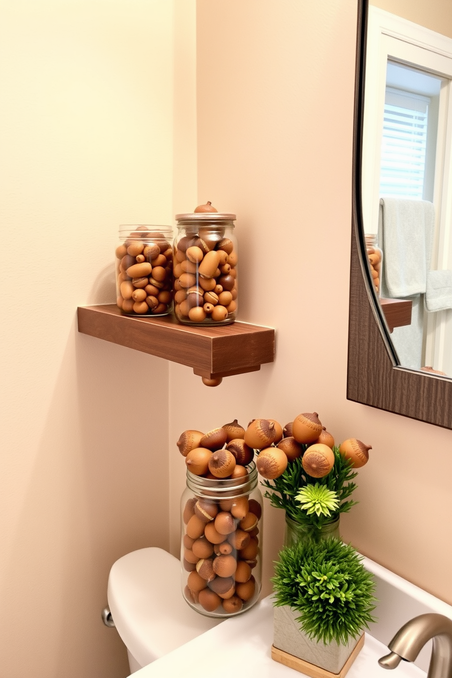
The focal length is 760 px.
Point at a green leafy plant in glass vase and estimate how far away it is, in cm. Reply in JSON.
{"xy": [306, 473], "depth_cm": 93.9}
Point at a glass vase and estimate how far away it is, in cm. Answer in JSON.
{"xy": [309, 531], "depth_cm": 92.8}
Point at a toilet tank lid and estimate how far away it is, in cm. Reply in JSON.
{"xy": [151, 604], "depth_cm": 109.8}
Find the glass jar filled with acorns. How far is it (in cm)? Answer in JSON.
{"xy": [219, 525], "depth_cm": 94.6}
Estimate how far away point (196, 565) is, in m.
0.981
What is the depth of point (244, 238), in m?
1.120
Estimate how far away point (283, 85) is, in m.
1.023
